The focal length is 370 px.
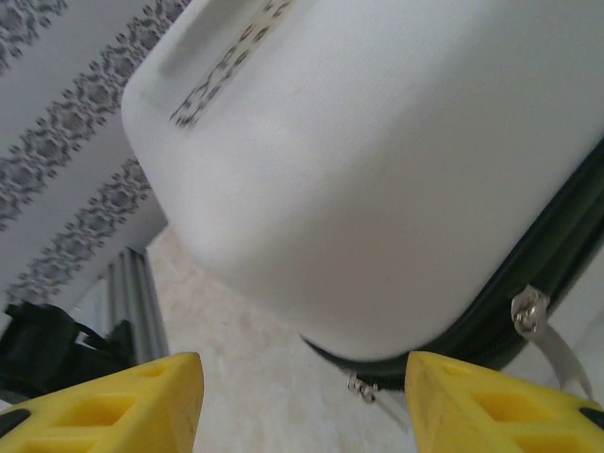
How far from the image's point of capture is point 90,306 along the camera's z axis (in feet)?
2.115

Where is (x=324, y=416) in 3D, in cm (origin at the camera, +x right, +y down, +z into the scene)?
(1.6, 13.2, 26.2)

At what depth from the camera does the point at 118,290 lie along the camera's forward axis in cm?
60.4

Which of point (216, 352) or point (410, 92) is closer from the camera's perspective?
point (410, 92)

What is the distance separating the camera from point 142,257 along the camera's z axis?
68.4cm

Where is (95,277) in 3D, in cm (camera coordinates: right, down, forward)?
(-38.8, 8.9, 69.4)

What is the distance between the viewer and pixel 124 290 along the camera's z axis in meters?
0.591

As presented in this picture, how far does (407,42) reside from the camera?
97 millimetres

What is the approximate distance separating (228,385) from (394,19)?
32.2cm

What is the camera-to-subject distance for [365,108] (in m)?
0.096

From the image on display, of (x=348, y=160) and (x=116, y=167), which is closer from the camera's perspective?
(x=348, y=160)

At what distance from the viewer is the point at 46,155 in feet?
1.913

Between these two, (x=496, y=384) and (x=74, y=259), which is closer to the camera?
(x=496, y=384)

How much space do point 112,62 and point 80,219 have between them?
26.8cm

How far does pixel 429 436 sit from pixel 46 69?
675 millimetres

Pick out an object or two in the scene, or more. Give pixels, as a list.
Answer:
- dark zip band [566,236]

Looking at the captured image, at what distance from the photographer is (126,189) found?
2.157ft

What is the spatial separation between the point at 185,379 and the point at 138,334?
0.459 metres
